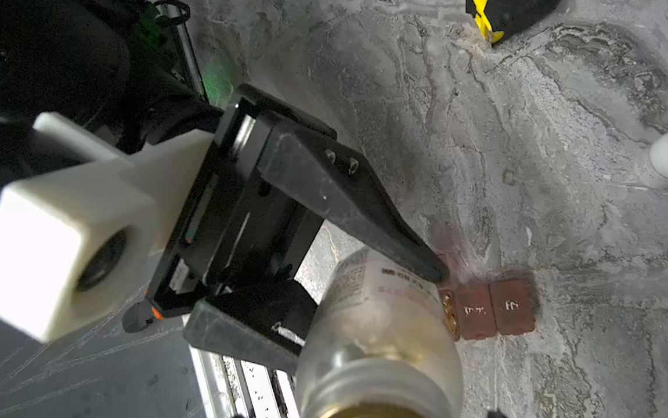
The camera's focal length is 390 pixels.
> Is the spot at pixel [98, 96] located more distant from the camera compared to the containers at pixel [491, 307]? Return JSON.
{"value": false}
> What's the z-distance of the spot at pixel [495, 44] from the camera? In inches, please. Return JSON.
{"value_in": 14.1}
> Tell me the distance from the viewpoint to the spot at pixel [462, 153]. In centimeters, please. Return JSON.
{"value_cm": 35.0}
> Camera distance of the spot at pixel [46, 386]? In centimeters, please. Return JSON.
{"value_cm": 42.7}
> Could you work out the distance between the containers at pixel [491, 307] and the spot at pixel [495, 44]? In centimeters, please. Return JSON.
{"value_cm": 22.9}
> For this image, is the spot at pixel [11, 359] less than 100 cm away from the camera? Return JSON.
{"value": true}
